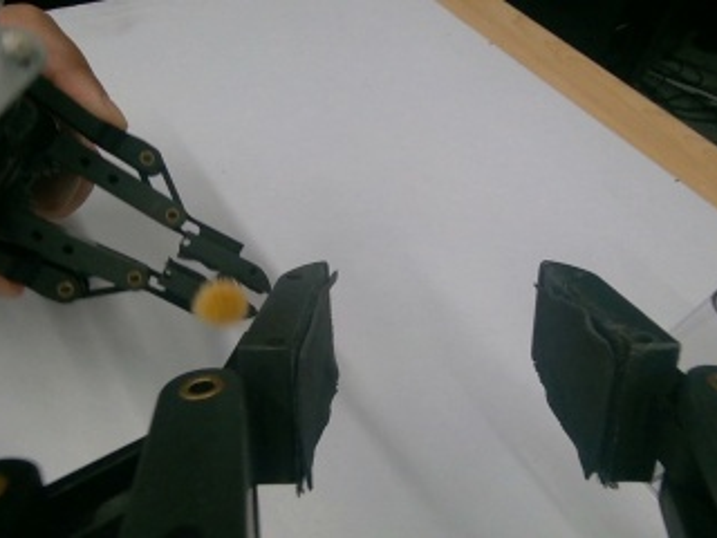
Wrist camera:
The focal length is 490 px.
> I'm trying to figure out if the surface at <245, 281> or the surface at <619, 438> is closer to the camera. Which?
surface at <619, 438>
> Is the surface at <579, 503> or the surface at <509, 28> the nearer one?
surface at <579, 503>
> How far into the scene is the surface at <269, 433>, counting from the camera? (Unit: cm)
7.1
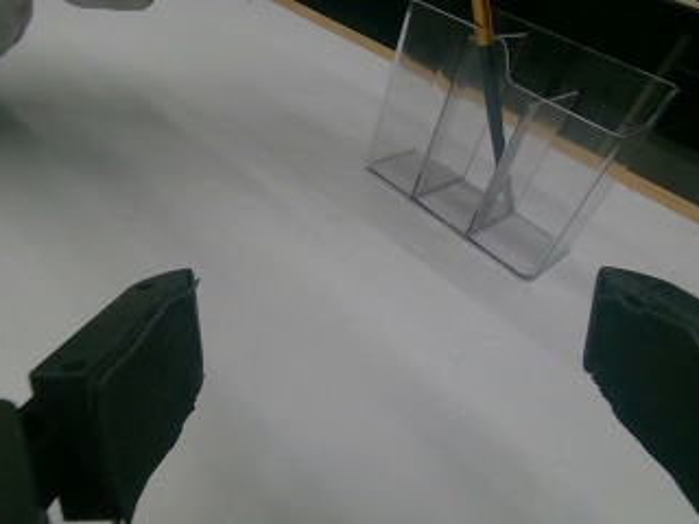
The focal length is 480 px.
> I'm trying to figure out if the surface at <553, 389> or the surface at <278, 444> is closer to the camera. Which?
surface at <278, 444>
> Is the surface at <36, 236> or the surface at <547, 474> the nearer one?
surface at <547, 474>
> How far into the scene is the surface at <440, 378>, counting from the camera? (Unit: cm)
19.0
